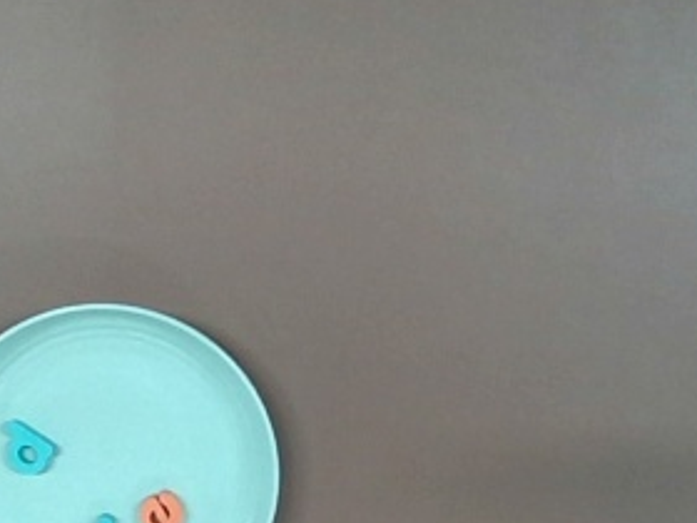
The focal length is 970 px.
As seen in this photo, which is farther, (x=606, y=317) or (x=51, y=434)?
(x=606, y=317)

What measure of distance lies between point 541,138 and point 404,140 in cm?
7.7

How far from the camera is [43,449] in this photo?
536mm

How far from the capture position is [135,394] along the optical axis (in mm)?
545

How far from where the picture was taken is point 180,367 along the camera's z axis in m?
0.546

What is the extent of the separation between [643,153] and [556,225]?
0.204ft

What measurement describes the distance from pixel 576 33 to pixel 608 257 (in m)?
0.126

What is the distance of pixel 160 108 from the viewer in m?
0.547

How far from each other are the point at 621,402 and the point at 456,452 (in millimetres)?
99

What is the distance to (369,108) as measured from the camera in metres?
0.559

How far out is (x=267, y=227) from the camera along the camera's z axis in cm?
55.5

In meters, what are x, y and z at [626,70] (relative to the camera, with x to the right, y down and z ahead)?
(0.152, -0.104, 0.573)

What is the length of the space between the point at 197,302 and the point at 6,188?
0.419ft

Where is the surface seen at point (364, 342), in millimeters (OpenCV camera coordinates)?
(8, 48, 563)

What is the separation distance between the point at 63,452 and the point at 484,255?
0.269 meters

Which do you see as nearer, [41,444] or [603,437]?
[41,444]

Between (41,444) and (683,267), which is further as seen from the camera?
(683,267)

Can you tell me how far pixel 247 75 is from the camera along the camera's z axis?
21.70 inches

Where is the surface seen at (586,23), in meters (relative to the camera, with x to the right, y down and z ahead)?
(0.129, -0.129, 0.570)

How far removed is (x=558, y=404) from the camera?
0.577 meters

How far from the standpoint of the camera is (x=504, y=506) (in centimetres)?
57.5
